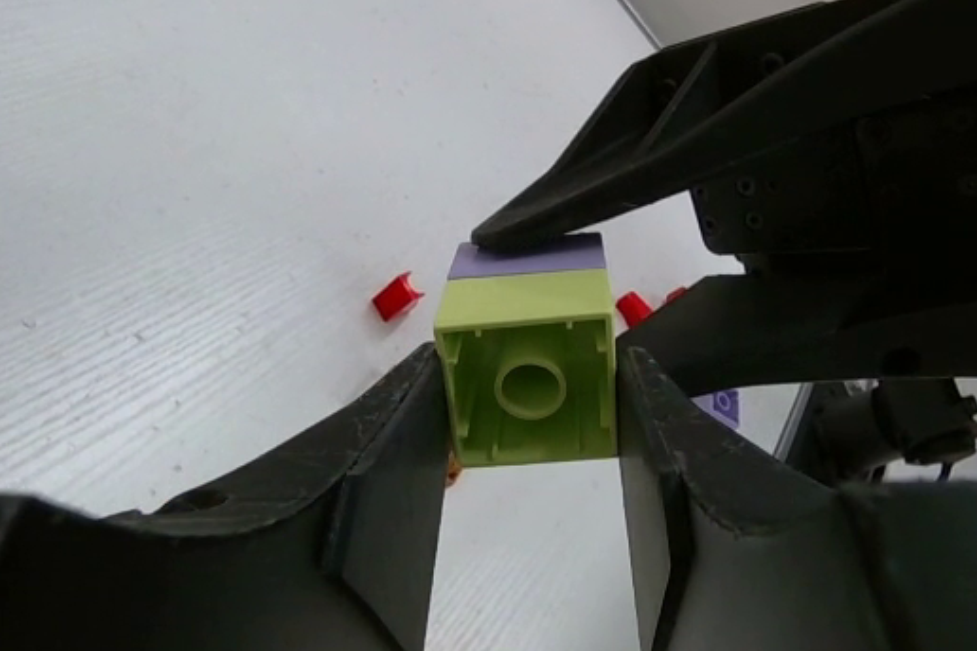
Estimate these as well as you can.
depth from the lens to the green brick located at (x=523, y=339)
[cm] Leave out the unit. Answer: 13.5
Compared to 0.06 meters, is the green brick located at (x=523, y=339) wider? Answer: No.
